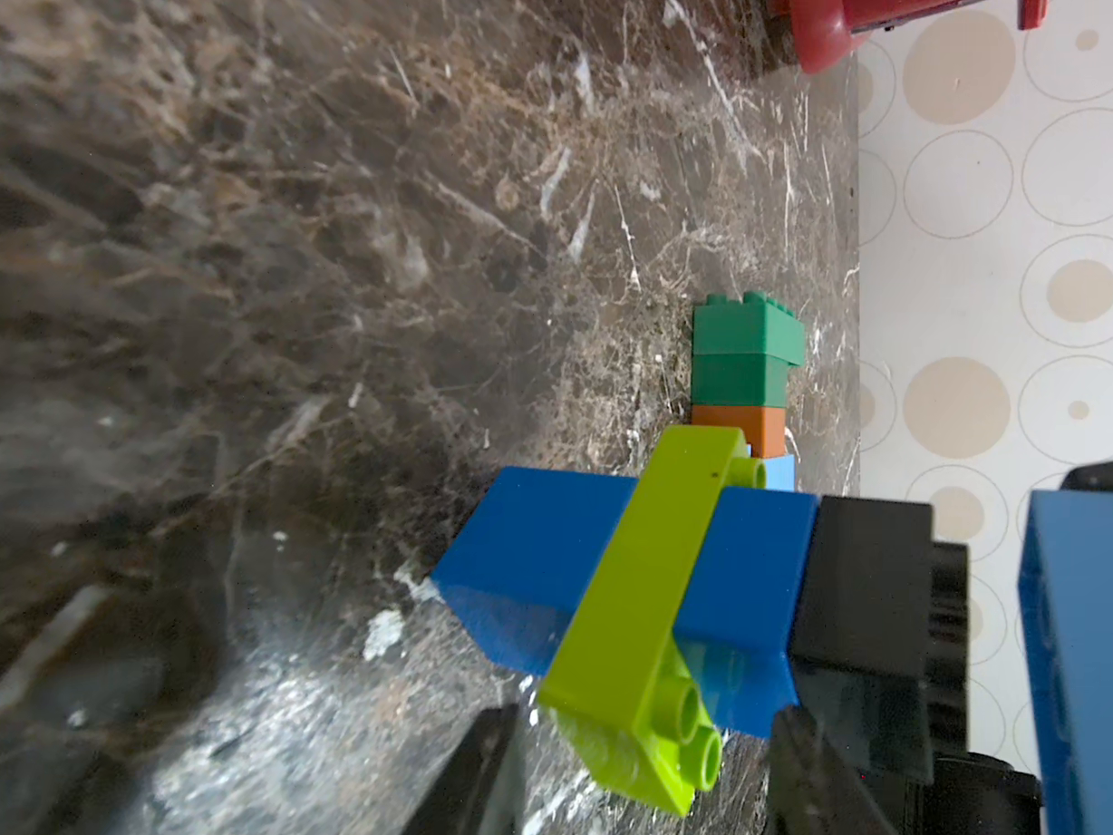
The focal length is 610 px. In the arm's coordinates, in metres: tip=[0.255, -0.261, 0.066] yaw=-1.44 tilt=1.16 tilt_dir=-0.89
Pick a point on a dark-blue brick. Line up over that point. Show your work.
Dark-blue brick: pixel (535, 567)
Spot straight below the gripper: (639, 737)
Offset right in the image ≈ 0.015 m (as if seen from straight overhead; perspective puts the point's pixel left of the landing spot)
Offset up in the image ≈ 0.018 m
Image right, in the arm's axes = (cos(yaw), sin(yaw)) = (cos(-1.44), sin(-1.44)) = (0.130, -0.991)
Image up, in the arm's axes = (-sin(yaw), cos(yaw)) = (0.991, 0.130)
Move = offset right × image right + offset up × image up = 0.015 × (0.130, -0.991) + 0.018 × (0.991, 0.130) = (0.020, -0.013) m
New position = tip + move = (0.255, -0.261) + (0.020, -0.013) = (0.275, -0.274) m
Length of the move = √(0.020² + (-0.013)²) = 0.024 m
Lined up to begin with (within 0.02 m)? 0.024 ≥ 0.02, so no
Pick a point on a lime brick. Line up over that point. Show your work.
Lime brick: pixel (648, 596)
Spot straight below the gripper: (639, 737)
Offset right in the image ≈ 0.011 m
Offset up in the image ≈ 0.018 m
Image right, in the arm's axes = (cos(yaw), sin(yaw)) = (cos(-1.44), sin(-1.44)) = (0.130, -0.991)
Image up, in the arm's axes = (-sin(yaw), cos(yaw)) = (0.991, 0.130)
Move = offset right × image right + offset up × image up = 0.011 × (0.130, -0.991) + 0.018 × (0.991, 0.130) = (0.019, -0.009) m
New position = tip + move = (0.255, -0.261) + (0.019, -0.009) = (0.274, -0.270) m
Length of the move = √(0.019² + (-0.009)²) = 0.021 m
Lined up to begin with (within 0.02 m)? 0.021 ≥ 0.02, so no
